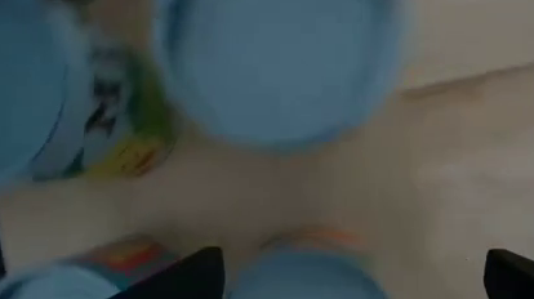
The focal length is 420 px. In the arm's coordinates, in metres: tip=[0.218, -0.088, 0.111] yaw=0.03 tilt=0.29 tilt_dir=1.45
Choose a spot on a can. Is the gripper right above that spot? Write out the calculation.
Can: pixel (39, 297)
Where the gripper would land: (339, 228)
Offset right in the picture ≈ -0.110 m
Offset up in the picture ≈ -0.018 m
Picture right, in the arm's axes = (cos(yaw), sin(yaw)) = (cos(0.03), sin(0.03)) = (1.000, 0.030)
Picture up, in the arm's axes = (-sin(yaw), cos(yaw)) = (-0.030, 1.000)
Move = offset right * picture right + offset up * picture up = -0.110 * (1.000, 0.030) + (-0.018) * (-0.030, 1.000) = (-0.109, -0.021) m
New position = tip + move = (0.218, -0.088) + (-0.109, -0.021) = (0.109, -0.109) m
Length of the move = sqrt((-0.109)^2 + (-0.021)^2) = 0.111 m
Lined up (within 0.02 m)? 0.111 >= 0.02, so no
